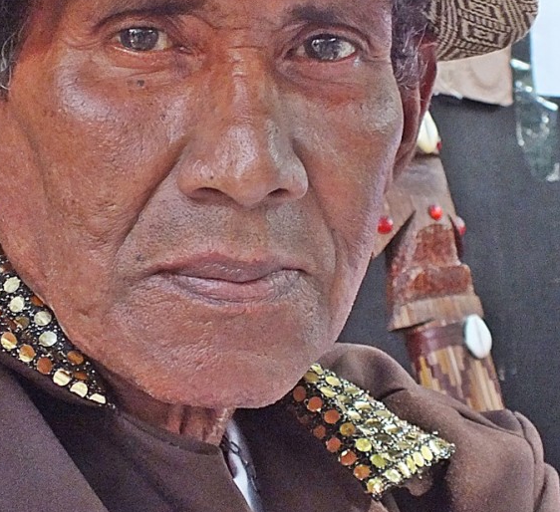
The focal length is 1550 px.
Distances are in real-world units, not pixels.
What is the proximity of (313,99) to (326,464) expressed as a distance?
410 millimetres

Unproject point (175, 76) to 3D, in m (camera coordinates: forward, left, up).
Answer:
(1.45, 0.10, 0.17)

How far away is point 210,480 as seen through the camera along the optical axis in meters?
1.49

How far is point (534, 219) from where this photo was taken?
2.93 m

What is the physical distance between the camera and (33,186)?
1.49 metres

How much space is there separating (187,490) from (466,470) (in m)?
0.36

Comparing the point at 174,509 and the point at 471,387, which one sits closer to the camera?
the point at 174,509

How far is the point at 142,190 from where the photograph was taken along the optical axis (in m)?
1.44

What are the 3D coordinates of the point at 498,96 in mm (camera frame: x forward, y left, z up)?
(2837, -405, 296)

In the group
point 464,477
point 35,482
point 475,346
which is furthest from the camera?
point 475,346

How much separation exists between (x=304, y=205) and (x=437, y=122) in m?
1.33

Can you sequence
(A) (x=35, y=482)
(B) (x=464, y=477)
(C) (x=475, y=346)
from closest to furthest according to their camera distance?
(A) (x=35, y=482) → (B) (x=464, y=477) → (C) (x=475, y=346)

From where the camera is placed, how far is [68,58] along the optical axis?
1.46 metres

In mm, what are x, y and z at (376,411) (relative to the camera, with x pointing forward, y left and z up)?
(1689, -105, -170)

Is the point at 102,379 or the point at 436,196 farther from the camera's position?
the point at 436,196

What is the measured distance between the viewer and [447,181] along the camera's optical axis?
2.77 m

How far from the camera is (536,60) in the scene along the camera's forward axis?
2.90m

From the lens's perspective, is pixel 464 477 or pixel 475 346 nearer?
pixel 464 477

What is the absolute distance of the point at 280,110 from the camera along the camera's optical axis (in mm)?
1464

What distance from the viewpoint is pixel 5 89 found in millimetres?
1524

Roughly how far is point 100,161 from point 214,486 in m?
0.33

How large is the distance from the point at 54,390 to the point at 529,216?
1.63 metres

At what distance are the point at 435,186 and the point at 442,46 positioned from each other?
608mm
